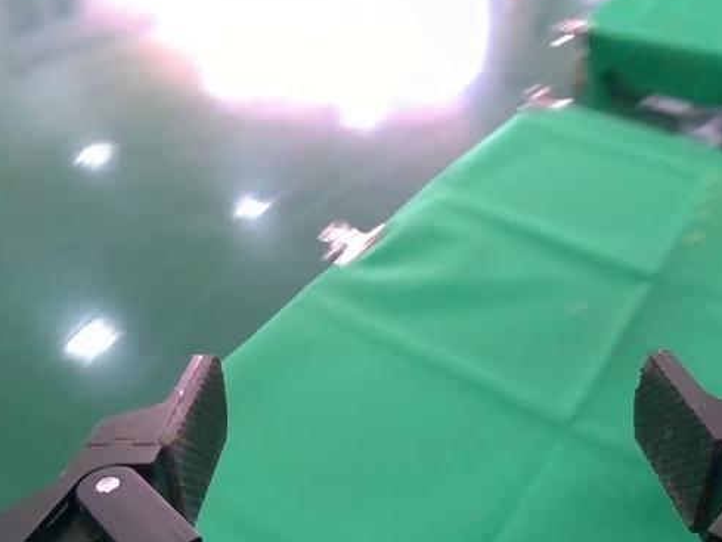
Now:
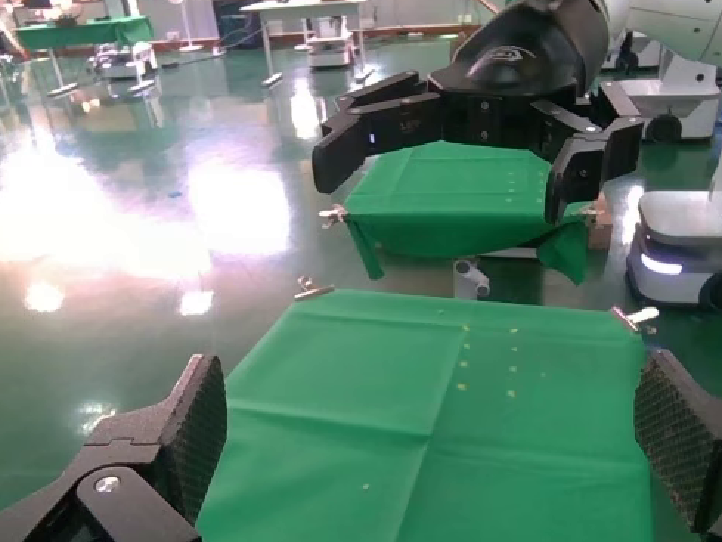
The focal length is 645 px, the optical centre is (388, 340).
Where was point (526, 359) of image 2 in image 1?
out of view
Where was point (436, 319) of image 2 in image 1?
[677, 161]
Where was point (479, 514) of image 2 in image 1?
[695, 365]
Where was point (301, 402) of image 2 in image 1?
[522, 210]
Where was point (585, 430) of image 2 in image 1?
out of view
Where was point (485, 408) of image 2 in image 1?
[718, 264]
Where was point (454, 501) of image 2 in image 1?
[670, 345]
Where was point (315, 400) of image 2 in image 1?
[536, 212]
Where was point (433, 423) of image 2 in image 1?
[659, 264]
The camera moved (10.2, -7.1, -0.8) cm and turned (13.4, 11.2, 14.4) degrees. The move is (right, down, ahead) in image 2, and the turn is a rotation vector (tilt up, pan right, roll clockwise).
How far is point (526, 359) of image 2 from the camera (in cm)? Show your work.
Same point in image 1: out of view, so can't triangulate
Depth ≈ 94.4 cm
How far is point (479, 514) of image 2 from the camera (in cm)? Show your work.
Same point in image 1: (695, 365)
Lens distortion: small
Corrected for the turn = (695, 365) rotated by (-13.4, -11.2, -14.4) degrees = (573, 452)
Disparity in x = 573 − 479 = 94 px
Pixels from centre = 573 − 388 = 185 px
Depth = (focal length × move right − pixels from centre × move ahead) ÷ disparity = (645 × 10.2 − 185 × (-0.8)) ÷ 94 = (6579 − (-148)) ÷ 94 = 6727 ÷ 94 = 71.6 cm
